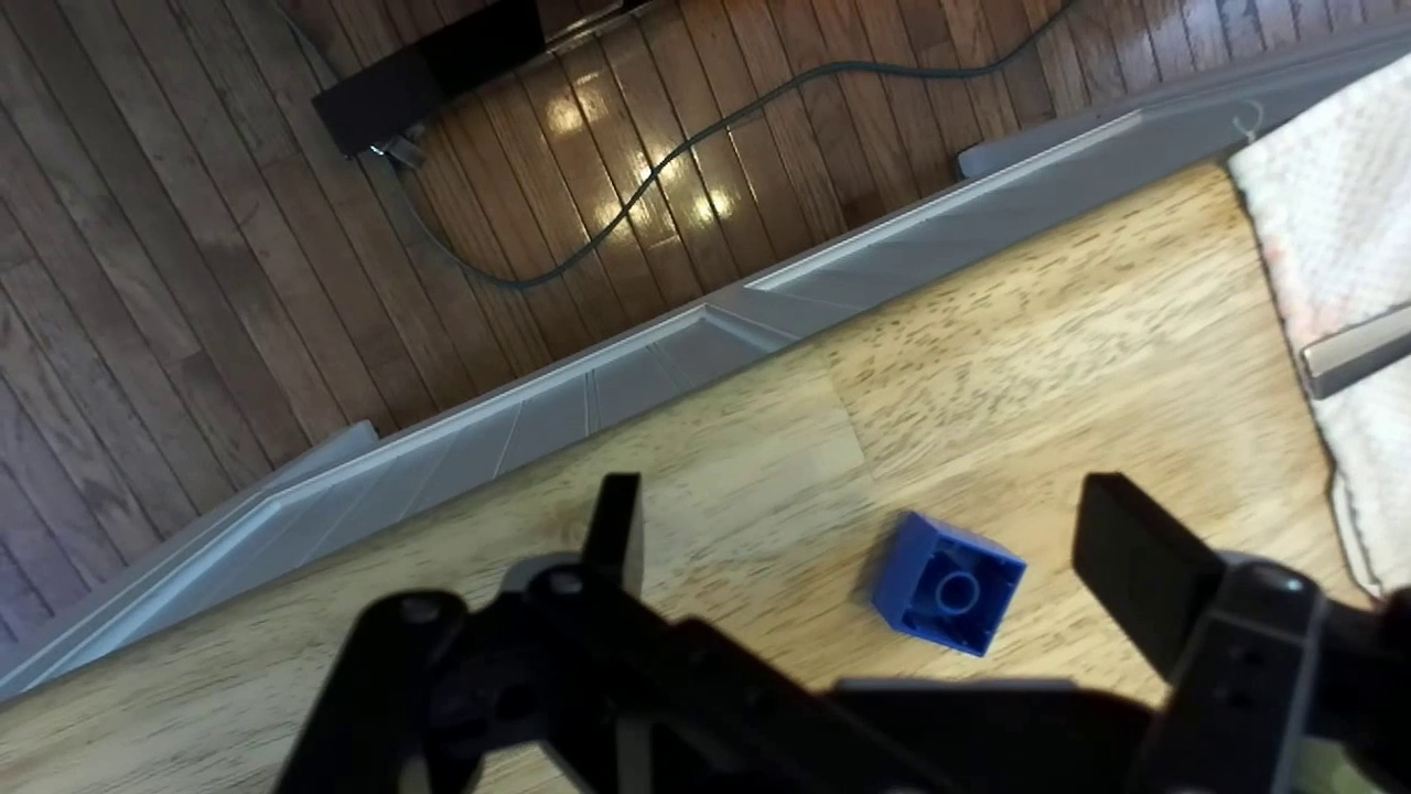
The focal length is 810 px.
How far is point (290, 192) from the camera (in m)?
1.064
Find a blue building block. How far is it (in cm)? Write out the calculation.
Pixel: (948, 582)
Edge pixels: (887, 562), (1005, 610)
Span in the image = √((1005 − 887)² + (610 − 562)²) = 127 px
True span ≈ 3.6 cm
Depth = focal length × true span ÷ span in the image = 810 × 3.6 ÷ 127 = 23.0 cm
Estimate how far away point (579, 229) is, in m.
1.125
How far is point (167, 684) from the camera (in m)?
0.229
